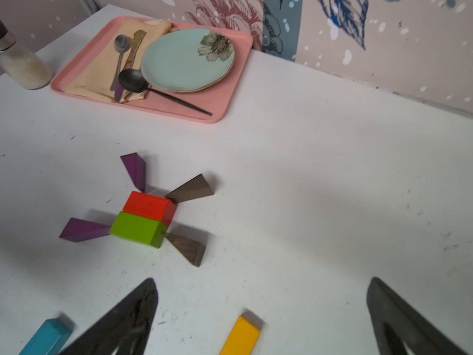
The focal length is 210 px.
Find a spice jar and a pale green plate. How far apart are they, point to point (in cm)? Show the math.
Spice jar: pixel (27, 67), depth ~ 41.8 cm
Pale green plate: pixel (175, 69), depth ~ 45.4 cm
Difference in the image plane ~ 28.1 cm
Depth difference = 45.4 - 41.8 = 3.6 cm
Distance = sqrt(difference in the image plane**2 + depth difference**2) = sqrt(28.1**2 + 3.6**2) = 28.3 cm
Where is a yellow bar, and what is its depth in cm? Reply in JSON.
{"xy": [244, 336], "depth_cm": 23.7}
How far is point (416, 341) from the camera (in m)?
0.066
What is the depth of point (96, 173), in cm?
35.2
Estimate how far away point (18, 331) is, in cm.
25.4
